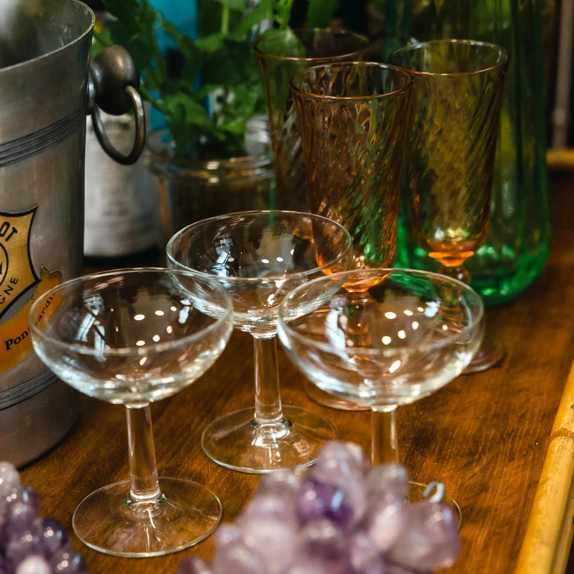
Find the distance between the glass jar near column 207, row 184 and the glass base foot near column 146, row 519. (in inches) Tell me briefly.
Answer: Approximately 9.7in.
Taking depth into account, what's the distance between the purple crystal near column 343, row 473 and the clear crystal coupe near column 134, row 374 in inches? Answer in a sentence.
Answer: They're about 4.0in apart.
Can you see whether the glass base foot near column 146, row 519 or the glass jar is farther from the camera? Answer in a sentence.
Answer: The glass jar is the farther one.
